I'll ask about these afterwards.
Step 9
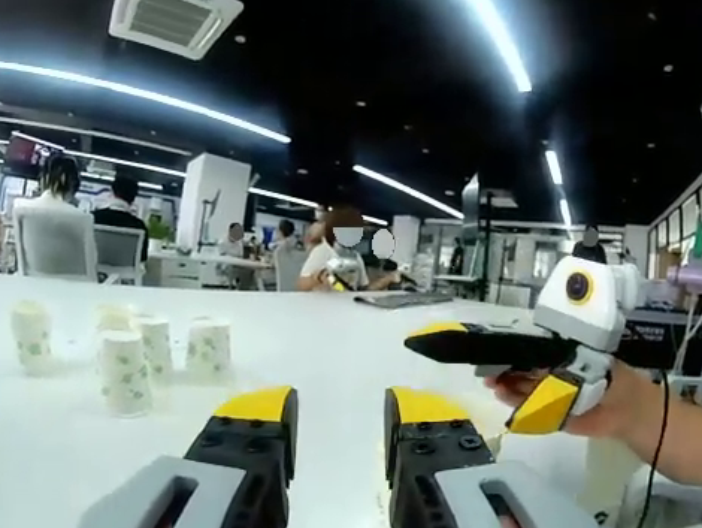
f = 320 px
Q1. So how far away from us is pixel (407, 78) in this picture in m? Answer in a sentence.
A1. Looking through the camera, pixel (407, 78) is about 2.65 m away.

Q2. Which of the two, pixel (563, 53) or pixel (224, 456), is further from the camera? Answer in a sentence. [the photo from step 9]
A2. Comparing pixel (563, 53) with pixel (224, 456), the object at greater depth is pixel (563, 53).

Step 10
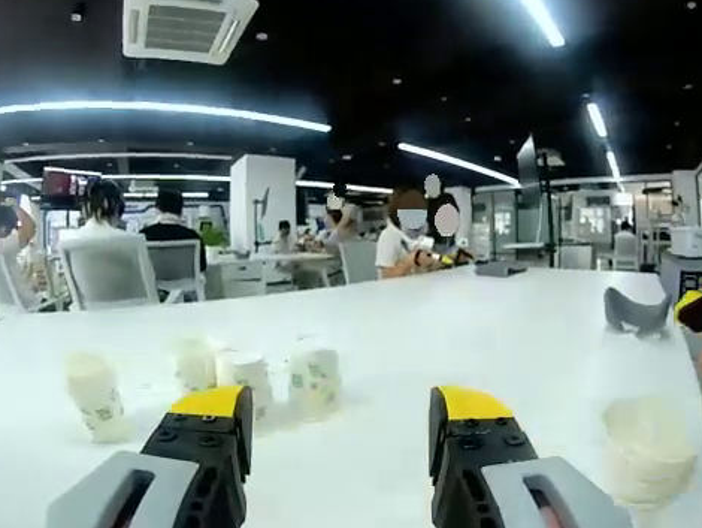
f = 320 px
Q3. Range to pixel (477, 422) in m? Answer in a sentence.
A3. The estimated depth of pixel (477, 422) from the camera is 0.08 m.

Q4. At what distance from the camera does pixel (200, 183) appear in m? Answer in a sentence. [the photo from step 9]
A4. The depth of pixel (200, 183) is 4.90 m.

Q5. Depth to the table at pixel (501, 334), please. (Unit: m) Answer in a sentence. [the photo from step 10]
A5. Looking through the camera, the table at pixel (501, 334) is about 0.58 m away.

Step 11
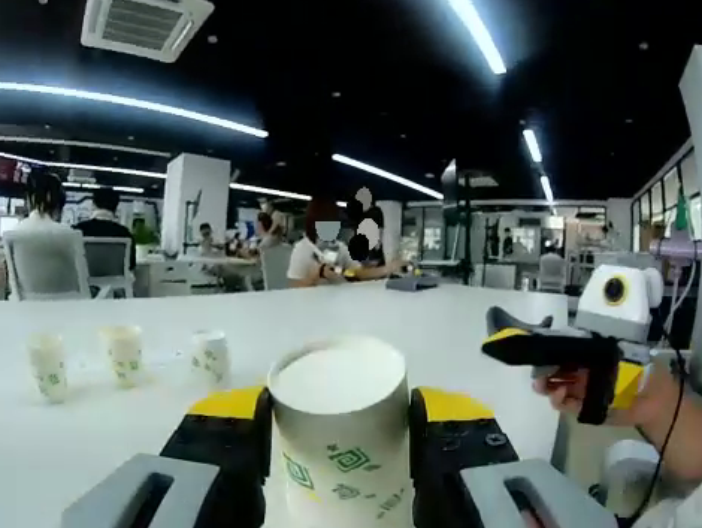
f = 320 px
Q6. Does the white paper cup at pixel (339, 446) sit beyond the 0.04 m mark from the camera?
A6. yes

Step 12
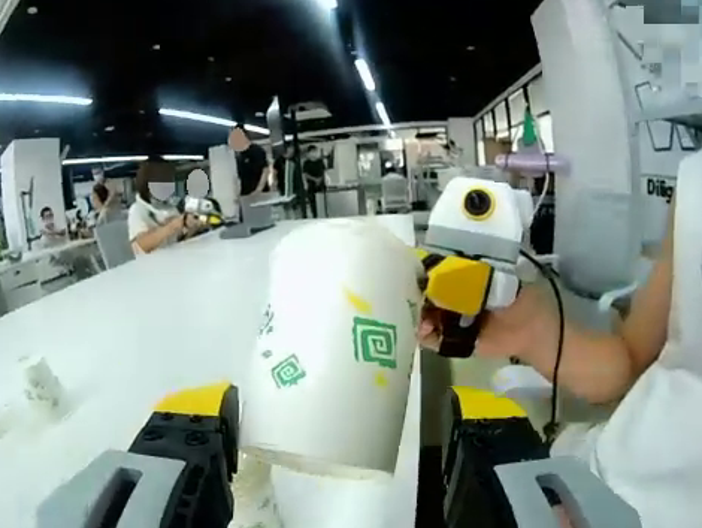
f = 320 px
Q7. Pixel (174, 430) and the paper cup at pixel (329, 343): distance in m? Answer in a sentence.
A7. distance from pixel (174, 430) to the paper cup at pixel (329, 343) is roughly 0.06 m

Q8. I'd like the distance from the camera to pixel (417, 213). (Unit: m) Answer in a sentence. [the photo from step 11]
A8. Pixel (417, 213) sits 5.23 m from the camera.

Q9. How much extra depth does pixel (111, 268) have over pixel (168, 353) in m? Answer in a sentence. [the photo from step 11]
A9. Relative to the camera, pixel (111, 268) is deeper than pixel (168, 353) by 1.16 m.

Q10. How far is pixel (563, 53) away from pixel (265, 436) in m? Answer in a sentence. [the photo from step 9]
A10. The Euclidean distance from pixel (563, 53) to pixel (265, 436) measures 2.91 m.

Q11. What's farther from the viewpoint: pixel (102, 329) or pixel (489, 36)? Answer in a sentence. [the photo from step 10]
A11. Checking pixel (102, 329) against pixel (489, 36), the farther from the camera turns out to be pixel (489, 36).

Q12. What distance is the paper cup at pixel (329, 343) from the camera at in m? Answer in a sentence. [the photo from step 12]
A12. From the lens, the paper cup at pixel (329, 343) is about 0.10 m away.

